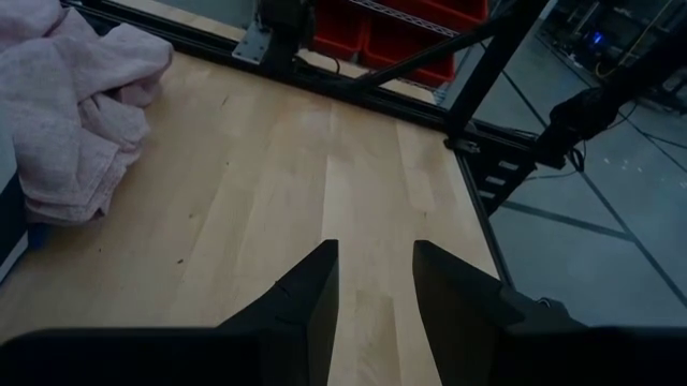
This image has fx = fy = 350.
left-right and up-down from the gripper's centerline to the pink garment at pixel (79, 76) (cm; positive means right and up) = -28.1, 5.1
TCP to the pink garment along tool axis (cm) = 27.2
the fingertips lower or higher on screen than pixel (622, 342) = higher
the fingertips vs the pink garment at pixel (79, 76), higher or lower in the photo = lower
